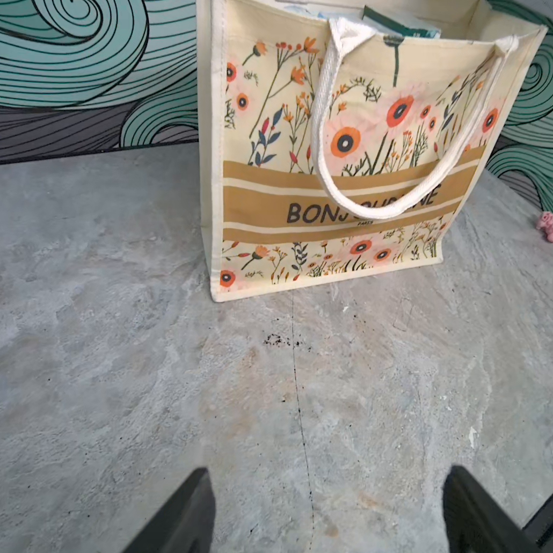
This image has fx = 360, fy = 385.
> In order to align with the bag at (267, 193), should the arm translate left or right?
(A) left
(B) right
(A)
> What's the depth of the bag at (267, 193) in this frame?
(A) 75.3 cm
(B) 36.4 cm
(C) 323.0 cm
(D) 156.0 cm
(B)
